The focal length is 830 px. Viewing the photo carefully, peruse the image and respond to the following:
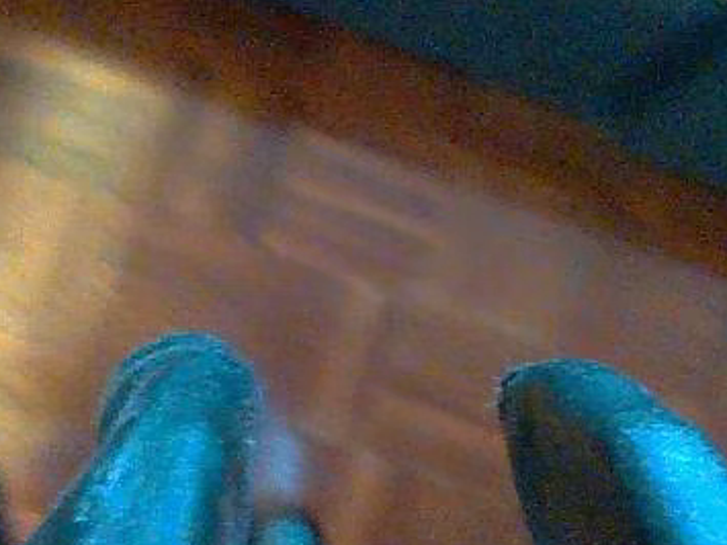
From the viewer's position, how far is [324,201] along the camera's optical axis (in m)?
0.711

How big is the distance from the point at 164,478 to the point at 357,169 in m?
0.666

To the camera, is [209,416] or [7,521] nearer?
[209,416]

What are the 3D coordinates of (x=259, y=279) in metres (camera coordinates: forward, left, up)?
(0.692, 0.088, -0.007)

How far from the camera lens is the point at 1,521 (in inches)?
24.59

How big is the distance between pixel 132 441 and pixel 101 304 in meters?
0.633

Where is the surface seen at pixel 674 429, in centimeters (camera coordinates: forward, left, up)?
(7.2, -2.8, -1.4)

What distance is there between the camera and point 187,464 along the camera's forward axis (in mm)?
66

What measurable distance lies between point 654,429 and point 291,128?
0.663m

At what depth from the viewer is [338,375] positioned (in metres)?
0.691

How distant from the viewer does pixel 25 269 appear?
0.665m

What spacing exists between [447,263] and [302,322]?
0.452 feet

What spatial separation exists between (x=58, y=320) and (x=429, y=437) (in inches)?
12.70

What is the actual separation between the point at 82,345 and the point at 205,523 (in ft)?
2.096

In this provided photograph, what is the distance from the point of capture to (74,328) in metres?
0.663

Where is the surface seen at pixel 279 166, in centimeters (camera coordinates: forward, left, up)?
(70.9, 7.2, 8.9)

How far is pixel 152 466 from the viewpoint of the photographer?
0.211 ft

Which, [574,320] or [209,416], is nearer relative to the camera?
[209,416]

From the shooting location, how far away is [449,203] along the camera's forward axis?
28.75 inches

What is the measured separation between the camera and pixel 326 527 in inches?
26.48
